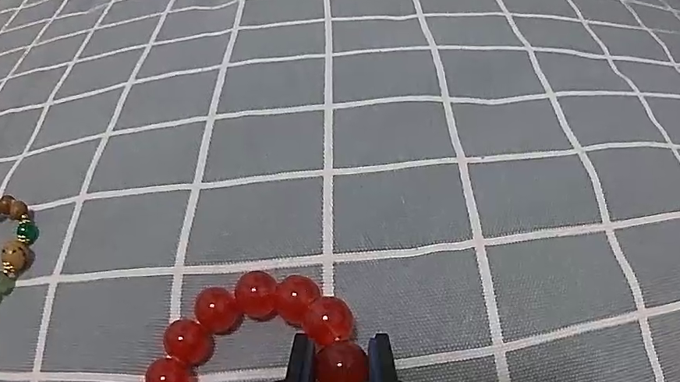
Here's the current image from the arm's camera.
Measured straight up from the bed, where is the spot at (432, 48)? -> Its height is 0.0 centimeters.
